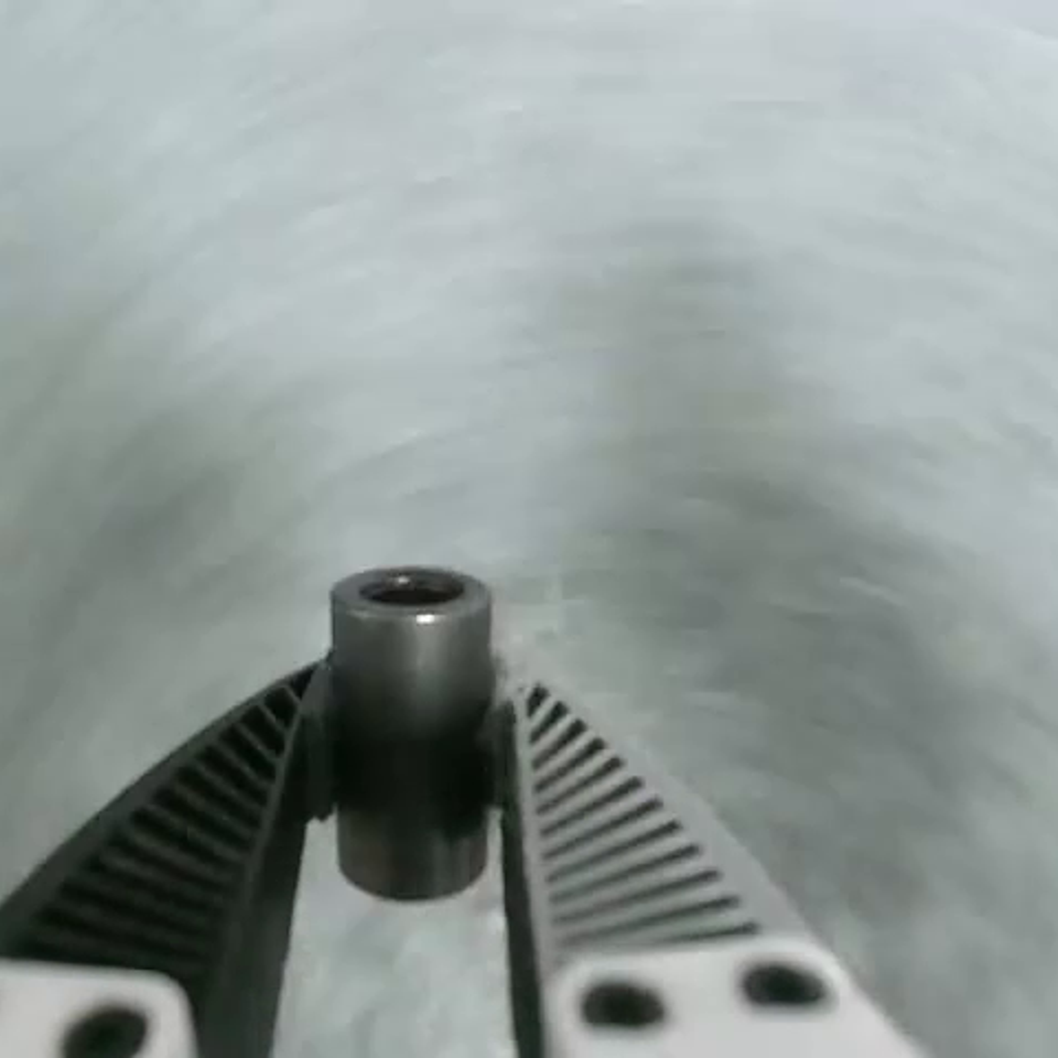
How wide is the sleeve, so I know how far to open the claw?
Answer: 2.1cm
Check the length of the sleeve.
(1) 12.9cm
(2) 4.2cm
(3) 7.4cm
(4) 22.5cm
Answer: 2
